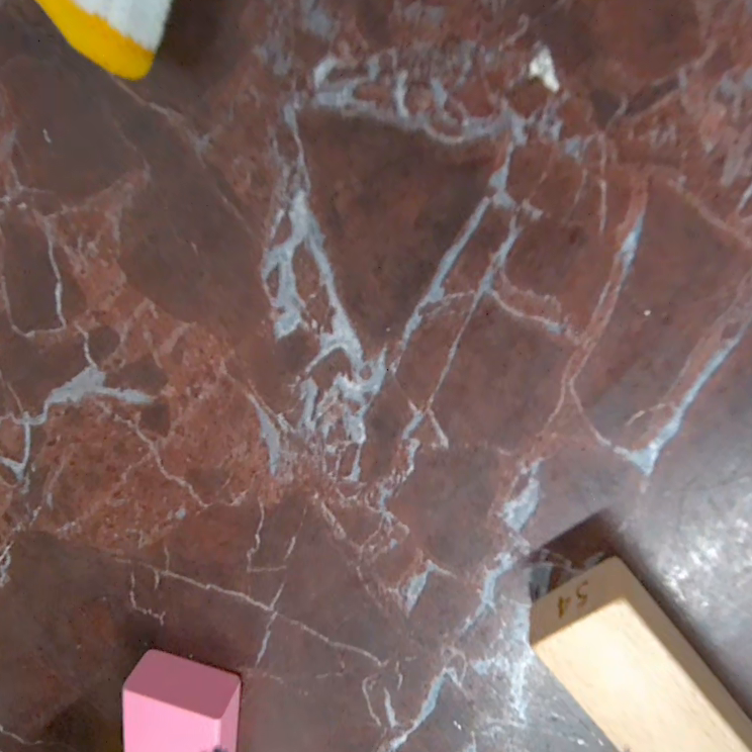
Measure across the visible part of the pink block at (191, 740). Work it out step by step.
True size: about 3.2 cm
Edges: (124, 740), (236, 740)
Apparent size = 236 - 124 = 112 px
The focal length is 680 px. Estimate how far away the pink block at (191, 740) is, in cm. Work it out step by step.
Distance = focal length * true size / apparent size = 680 * 3.2 / 112 = 19.4 cm
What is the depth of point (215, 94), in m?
0.134
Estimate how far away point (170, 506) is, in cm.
17.7
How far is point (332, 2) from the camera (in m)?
0.124
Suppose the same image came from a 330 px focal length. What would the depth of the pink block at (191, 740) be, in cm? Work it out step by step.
Distance = focal length * true size / apparent size = 330 * 3.2 / 112 = 9.4 cm
